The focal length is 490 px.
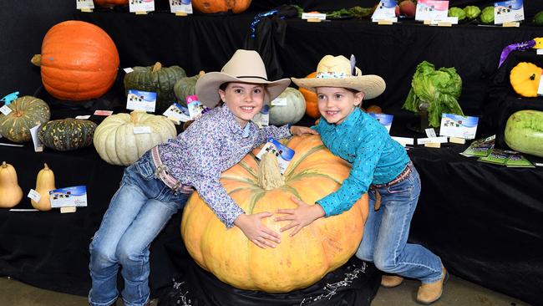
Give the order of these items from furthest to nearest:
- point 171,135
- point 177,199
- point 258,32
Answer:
point 258,32 → point 171,135 → point 177,199

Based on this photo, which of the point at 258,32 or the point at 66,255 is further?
the point at 258,32

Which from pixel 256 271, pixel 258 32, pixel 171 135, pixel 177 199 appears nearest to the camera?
pixel 256 271

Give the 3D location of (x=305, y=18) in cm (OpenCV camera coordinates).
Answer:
(24, -95, 348)

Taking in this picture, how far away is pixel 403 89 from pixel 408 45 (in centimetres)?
30

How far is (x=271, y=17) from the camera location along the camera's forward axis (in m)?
3.47

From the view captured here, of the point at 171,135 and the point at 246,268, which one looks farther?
the point at 171,135

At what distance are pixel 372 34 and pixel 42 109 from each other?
87.3 inches

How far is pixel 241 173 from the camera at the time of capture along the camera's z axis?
2.24 metres

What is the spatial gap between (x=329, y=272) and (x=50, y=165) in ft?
5.96

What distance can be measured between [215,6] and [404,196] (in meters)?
2.24

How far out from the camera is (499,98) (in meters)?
2.72

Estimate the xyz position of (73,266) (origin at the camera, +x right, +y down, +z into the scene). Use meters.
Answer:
(-1.11, 0.63, 2.72)

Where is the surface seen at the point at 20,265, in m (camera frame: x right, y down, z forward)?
(-1.46, 0.65, 2.84)

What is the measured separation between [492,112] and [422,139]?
425 mm

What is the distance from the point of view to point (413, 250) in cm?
246

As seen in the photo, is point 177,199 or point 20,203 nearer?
point 177,199

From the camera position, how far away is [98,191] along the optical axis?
2906mm

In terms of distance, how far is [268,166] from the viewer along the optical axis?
213 centimetres

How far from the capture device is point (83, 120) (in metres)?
2.98

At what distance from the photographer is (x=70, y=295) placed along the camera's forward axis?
271cm

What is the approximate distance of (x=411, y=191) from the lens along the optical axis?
232cm

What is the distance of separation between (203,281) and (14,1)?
2666 millimetres
